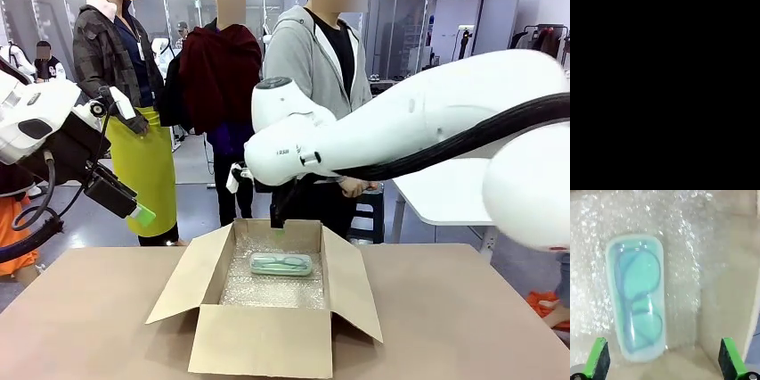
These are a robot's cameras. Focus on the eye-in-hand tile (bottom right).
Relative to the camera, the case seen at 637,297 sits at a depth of 0.211 meters.
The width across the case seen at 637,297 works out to 0.059 meters.
